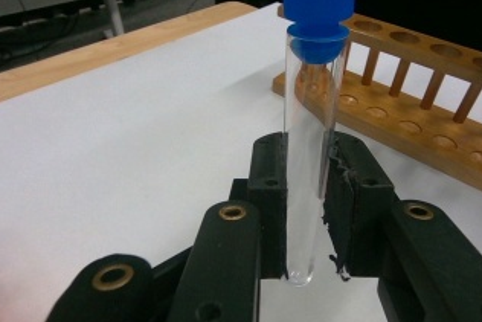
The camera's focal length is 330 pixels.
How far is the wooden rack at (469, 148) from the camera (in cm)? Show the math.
Actual span: about 9.0 cm
Opposite edges: (442, 169), (477, 52)
Span in pixels = sqrt((477 - 442)^2 + (169 - 52)^2) = 122 px
Distance = focal length * actual span / span in pixels = 330 * 9.0 / 122 = 24.3 cm
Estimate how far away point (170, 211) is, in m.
0.22
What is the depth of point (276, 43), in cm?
41.6
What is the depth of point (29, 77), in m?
0.36
